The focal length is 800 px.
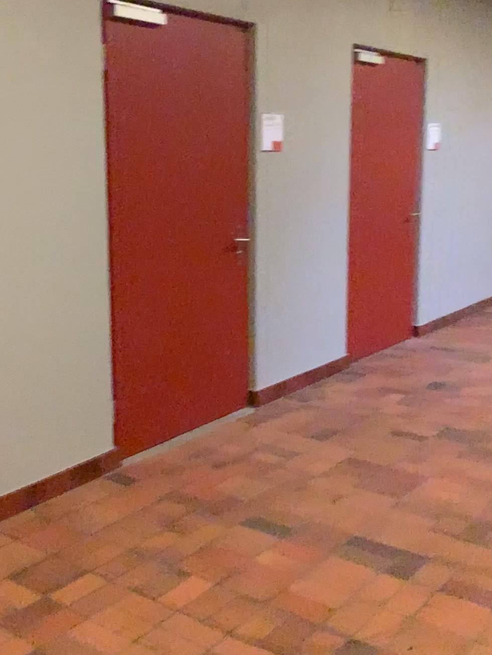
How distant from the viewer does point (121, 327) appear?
3831 millimetres

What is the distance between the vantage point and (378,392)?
16.6 ft

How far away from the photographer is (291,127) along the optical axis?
15.8ft

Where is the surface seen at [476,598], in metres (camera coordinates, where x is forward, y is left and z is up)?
(2.73, -0.75, -0.88)

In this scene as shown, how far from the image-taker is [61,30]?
3.26 meters

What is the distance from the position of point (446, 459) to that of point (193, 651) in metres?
1.89

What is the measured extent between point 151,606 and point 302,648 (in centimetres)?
51

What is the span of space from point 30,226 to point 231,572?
1578 millimetres

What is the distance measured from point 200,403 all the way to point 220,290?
2.09 feet

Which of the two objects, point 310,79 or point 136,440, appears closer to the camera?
point 136,440

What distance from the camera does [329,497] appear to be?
351cm

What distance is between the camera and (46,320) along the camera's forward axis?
134 inches

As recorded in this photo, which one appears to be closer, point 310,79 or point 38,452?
point 38,452

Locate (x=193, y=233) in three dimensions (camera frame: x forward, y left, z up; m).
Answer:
(4.24, 0.28, 0.50)

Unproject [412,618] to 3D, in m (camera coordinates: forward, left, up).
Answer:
(2.62, -0.52, -0.91)

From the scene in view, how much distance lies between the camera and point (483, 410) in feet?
15.3

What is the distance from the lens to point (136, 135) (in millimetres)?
3769

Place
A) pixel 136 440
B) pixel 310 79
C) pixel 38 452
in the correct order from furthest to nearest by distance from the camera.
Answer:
1. pixel 310 79
2. pixel 136 440
3. pixel 38 452

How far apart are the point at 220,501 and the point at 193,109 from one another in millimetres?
1980

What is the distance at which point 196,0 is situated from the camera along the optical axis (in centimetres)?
396

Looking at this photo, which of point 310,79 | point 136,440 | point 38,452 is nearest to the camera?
point 38,452

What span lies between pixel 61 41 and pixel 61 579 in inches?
84.0
